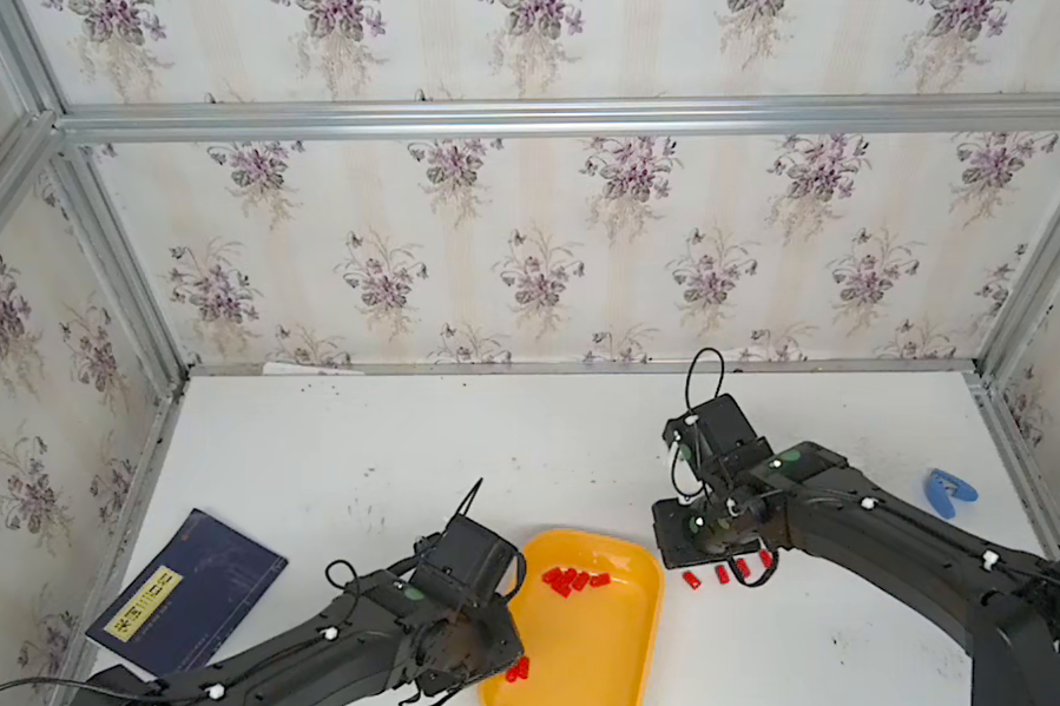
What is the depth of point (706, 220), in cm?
110.8
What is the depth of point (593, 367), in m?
1.272
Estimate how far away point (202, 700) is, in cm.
47.7
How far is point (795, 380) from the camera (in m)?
1.245
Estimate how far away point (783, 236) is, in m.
1.121
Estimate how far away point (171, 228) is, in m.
1.084
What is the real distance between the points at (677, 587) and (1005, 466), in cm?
50.1
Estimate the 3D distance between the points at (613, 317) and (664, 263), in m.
0.108
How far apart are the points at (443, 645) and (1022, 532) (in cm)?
78.5
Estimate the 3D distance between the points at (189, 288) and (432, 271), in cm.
32.6
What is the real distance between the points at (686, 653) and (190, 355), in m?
0.818
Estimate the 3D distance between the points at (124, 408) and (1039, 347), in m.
1.250
